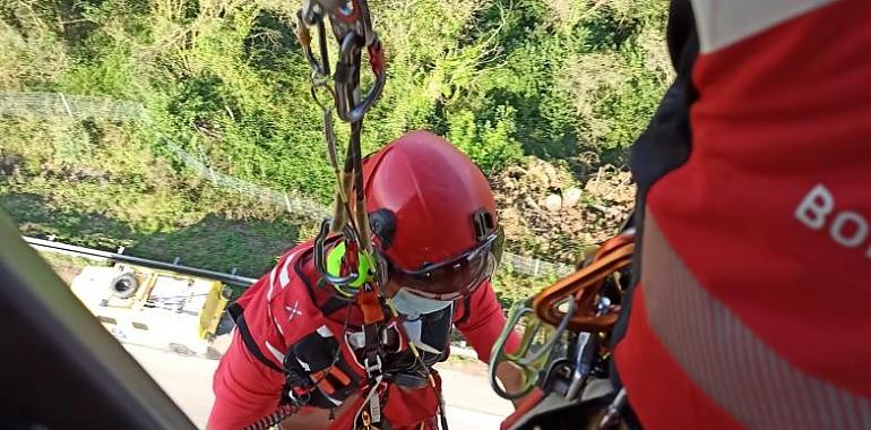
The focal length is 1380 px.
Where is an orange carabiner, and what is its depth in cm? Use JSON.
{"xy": [586, 289], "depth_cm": 134.2}
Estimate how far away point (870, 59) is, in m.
1.081
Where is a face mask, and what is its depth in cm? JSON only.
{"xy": [416, 304], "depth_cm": 205.2}
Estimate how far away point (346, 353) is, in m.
2.074
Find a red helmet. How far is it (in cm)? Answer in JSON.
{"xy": [431, 216], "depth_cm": 199.9}
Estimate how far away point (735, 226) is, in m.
1.126
